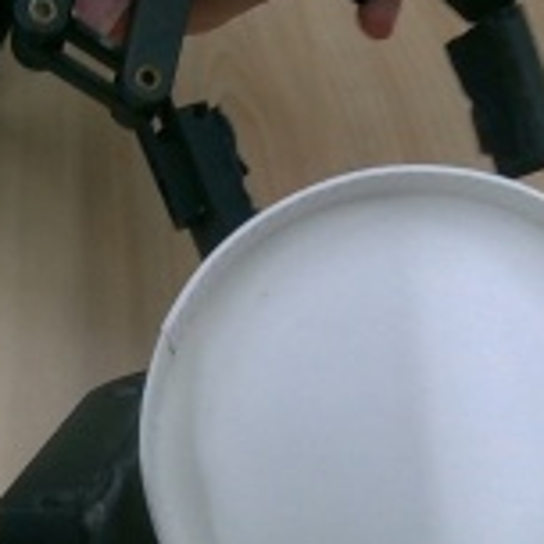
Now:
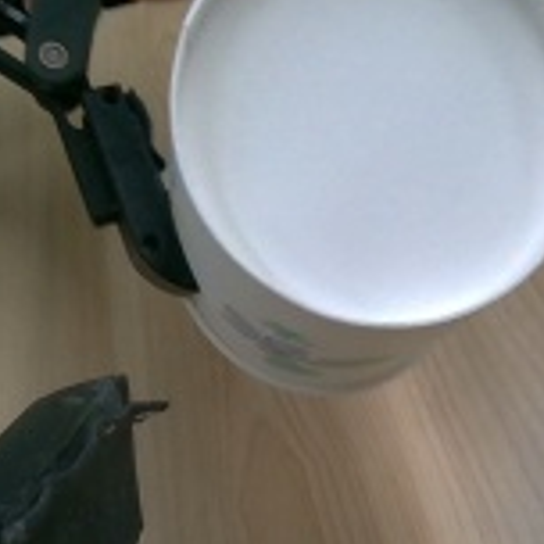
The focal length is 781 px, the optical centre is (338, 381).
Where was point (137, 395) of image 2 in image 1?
hidden
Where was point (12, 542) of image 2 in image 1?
on the gripper
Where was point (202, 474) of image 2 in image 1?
hidden
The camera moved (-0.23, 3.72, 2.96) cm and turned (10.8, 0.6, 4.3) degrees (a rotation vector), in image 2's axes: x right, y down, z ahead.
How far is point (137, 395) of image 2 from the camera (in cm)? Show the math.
Same point in image 1: hidden, so can't triangulate
Depth ≈ 27.4 cm
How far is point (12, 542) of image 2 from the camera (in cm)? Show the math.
Same point in image 1: it moves with the camera, so can't triangulate
Depth ≈ 6.5 cm
